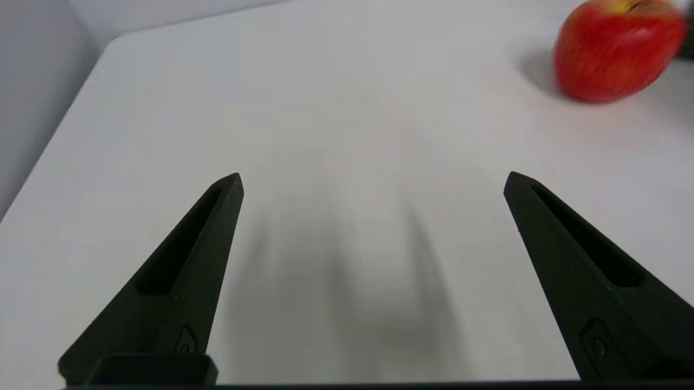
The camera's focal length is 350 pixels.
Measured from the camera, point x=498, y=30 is 40.0 cm away.
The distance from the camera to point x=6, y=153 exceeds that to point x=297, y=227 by 8.0 cm.
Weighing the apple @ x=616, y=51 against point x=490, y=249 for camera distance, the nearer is point x=490, y=249.
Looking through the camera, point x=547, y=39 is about 37.7 cm away.
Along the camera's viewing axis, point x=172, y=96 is 39.2 cm out.
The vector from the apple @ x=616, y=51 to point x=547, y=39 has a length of 12.9 cm.
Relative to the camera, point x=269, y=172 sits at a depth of 29.5 cm.
